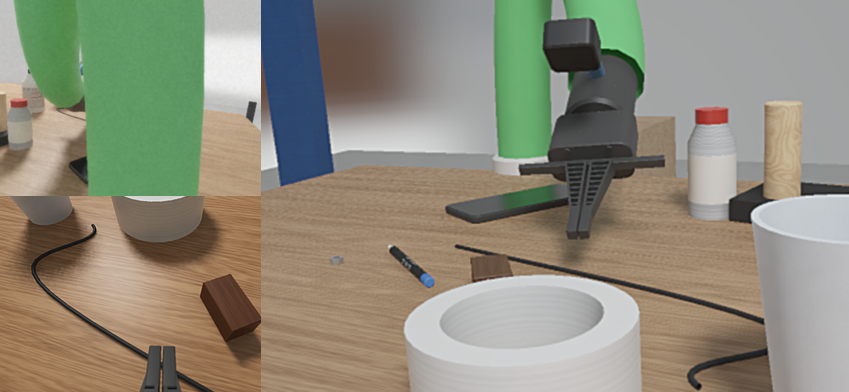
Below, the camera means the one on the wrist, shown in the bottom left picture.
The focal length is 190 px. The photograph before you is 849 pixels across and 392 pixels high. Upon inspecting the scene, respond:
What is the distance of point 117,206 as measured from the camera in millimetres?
212

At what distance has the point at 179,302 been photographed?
172 mm

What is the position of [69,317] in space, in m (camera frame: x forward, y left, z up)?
(0.183, 0.052, -0.021)

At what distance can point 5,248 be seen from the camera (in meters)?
0.250

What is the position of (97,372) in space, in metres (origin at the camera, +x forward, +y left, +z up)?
(0.151, 0.024, -0.059)

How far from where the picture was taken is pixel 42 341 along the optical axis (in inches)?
6.88

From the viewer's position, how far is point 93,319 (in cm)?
17.8

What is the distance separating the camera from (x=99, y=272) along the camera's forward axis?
0.681 ft

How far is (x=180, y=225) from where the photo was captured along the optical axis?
0.664 ft

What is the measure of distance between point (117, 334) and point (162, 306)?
4.6cm

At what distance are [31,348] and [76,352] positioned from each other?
0.038 metres

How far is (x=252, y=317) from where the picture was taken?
12.8cm

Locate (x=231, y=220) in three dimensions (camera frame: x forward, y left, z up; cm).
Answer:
(22.1, -12.3, 9.0)

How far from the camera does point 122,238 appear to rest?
231 millimetres
